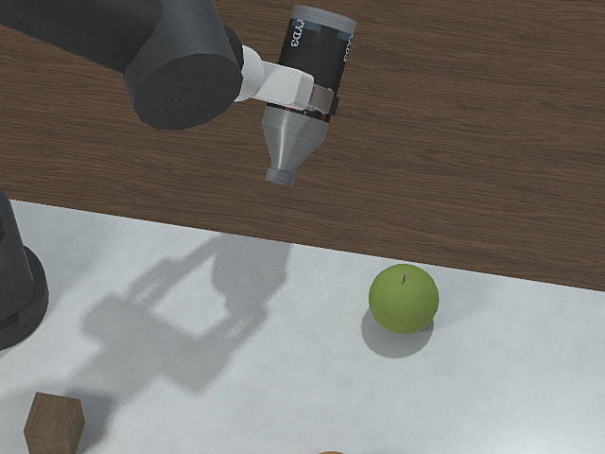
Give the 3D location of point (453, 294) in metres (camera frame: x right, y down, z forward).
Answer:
(0.164, 0.073, 2.296)

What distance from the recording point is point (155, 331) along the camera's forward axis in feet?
7.478

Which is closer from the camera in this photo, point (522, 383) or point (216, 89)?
point (216, 89)

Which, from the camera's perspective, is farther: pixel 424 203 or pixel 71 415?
pixel 424 203

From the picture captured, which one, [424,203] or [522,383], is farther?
[424,203]

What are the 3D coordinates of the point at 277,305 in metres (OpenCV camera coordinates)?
(-0.027, 0.085, 2.295)

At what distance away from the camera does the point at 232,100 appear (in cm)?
193.5

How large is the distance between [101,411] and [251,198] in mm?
983

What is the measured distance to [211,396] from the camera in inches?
87.79

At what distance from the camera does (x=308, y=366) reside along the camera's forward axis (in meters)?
2.248

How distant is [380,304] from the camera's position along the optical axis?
2.227 m

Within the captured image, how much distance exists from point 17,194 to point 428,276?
3.617 feet

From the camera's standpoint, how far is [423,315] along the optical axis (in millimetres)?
2226

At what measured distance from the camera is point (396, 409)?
2.215m

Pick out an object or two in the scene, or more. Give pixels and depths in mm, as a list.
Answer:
- block [54, 425]: 2160 mm

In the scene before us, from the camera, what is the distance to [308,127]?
2.168m

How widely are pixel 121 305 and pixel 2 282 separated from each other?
161mm

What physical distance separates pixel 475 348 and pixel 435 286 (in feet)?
0.267
